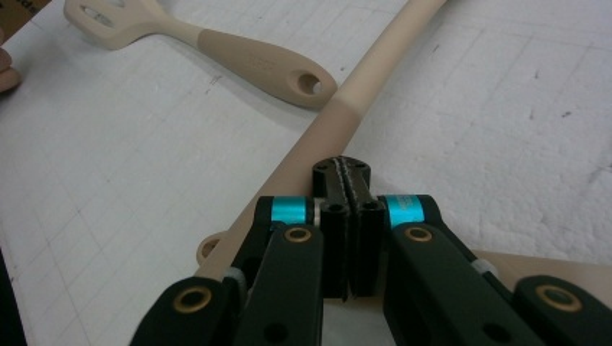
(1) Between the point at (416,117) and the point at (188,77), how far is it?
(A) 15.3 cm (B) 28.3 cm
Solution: (A)
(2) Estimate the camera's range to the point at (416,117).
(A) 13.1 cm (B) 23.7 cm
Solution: (A)
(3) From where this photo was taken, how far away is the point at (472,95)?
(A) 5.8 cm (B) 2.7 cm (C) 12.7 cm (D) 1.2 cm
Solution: (C)
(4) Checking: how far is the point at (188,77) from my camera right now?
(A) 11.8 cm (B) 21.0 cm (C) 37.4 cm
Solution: (B)
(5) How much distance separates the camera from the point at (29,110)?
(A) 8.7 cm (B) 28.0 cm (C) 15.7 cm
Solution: (B)
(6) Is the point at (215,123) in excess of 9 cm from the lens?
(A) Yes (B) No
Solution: (A)
